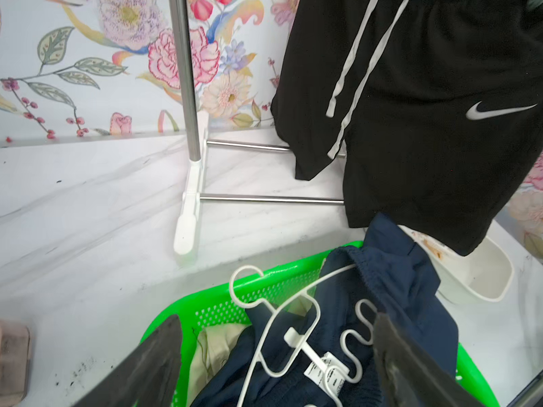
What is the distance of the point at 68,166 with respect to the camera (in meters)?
0.476

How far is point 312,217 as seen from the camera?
50.3 cm

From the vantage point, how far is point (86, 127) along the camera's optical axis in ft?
1.789

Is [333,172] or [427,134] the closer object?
[427,134]

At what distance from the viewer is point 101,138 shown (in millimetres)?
549

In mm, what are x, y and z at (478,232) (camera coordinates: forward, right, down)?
(351, 328, 43)

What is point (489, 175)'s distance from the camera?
0.315 meters

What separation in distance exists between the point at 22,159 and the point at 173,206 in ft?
1.028

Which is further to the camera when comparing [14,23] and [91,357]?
[14,23]

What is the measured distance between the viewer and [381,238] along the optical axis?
349mm

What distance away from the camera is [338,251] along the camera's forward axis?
289 mm

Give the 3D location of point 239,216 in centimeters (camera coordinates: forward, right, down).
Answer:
(47.1, -6.5, 2.5)

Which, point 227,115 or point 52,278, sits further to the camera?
point 227,115

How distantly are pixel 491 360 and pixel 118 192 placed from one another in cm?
73.7

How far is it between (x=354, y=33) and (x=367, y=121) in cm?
13.4

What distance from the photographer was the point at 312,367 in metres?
0.238

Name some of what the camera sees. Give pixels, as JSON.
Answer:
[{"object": "white hanger", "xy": [273, 317]}]

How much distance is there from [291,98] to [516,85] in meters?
0.363
